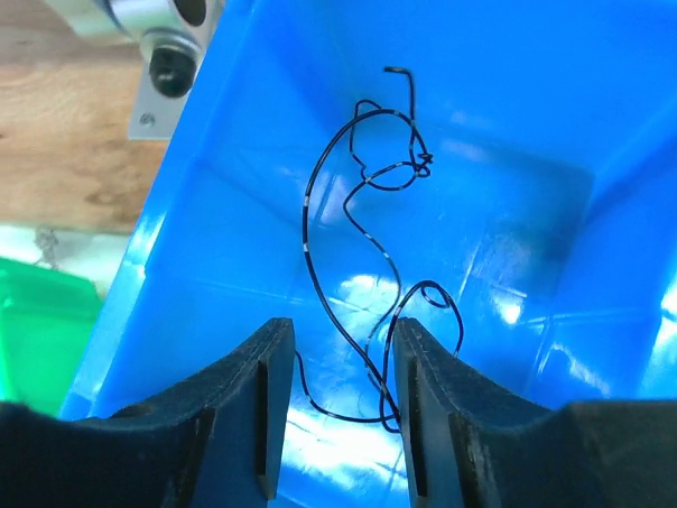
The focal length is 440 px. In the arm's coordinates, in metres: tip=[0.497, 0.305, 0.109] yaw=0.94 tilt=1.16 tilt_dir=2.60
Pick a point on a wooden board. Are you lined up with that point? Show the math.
Wooden board: at (73, 173)
Spot straight below the gripper: (377, 351)
Offset right in the image ≈ -0.193 m
Offset up in the image ≈ 0.115 m
Image right, in the arm's axes = (cos(yaw), sin(yaw)) = (cos(0.94), sin(0.94)) = (0.590, 0.808)
Image up, in the arm's axes = (-sin(yaw), cos(yaw)) = (-0.808, 0.590)
Move = offset right · image right + offset up · image up = -0.193 · (0.590, 0.808) + 0.115 · (-0.808, 0.590) = (-0.207, -0.088) m
Target = tip + move = (0.497, 0.305) + (-0.207, -0.088) = (0.290, 0.217) m
Distance to move = √((-0.207)² + (-0.088)²) = 0.225 m
Lined up (within 0.02 m)? 0.225 ≥ 0.02, so no
